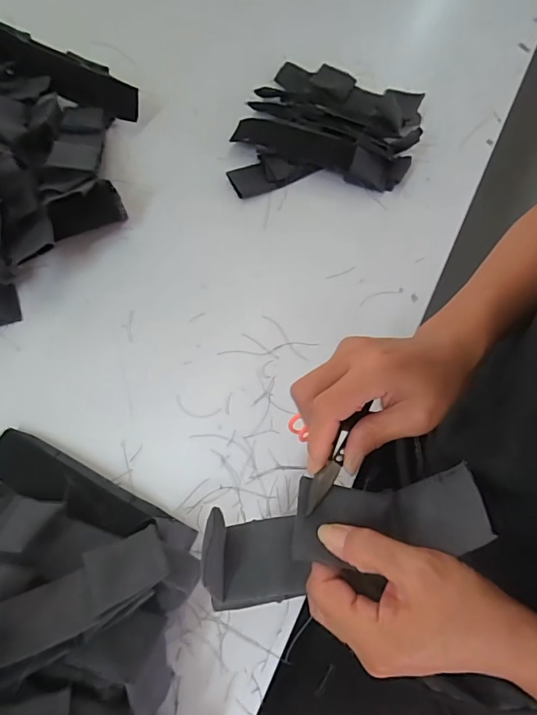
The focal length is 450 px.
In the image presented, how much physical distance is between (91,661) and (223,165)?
0.51 m

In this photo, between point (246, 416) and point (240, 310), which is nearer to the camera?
point (246, 416)

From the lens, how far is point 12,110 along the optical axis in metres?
0.51

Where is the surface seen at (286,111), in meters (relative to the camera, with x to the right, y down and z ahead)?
(0.022, -0.299, 0.544)

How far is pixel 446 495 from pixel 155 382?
0.29m

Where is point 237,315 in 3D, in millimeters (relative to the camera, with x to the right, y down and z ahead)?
(-32, -45, 473)

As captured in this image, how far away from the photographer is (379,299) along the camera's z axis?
1.590 ft

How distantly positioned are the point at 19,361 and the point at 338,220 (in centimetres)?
37.7

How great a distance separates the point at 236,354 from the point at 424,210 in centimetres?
29.8

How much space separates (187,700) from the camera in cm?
34.5

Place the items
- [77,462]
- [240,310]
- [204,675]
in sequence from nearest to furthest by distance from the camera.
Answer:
[204,675] < [77,462] < [240,310]

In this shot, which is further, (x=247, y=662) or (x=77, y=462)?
(x=77, y=462)

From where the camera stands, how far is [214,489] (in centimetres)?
40.0

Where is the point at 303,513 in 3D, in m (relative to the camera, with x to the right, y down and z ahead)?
(0.020, 0.088, 0.252)

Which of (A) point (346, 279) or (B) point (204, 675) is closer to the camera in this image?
(B) point (204, 675)

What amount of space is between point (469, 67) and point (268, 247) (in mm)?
414

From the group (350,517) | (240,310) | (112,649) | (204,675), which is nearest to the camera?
(350,517)

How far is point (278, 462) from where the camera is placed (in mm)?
413

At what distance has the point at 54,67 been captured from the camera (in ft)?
1.77

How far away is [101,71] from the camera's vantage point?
54.1cm

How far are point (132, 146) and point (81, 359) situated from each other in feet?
0.93

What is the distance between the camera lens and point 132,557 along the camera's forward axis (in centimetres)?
31.2

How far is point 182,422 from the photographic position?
424 mm
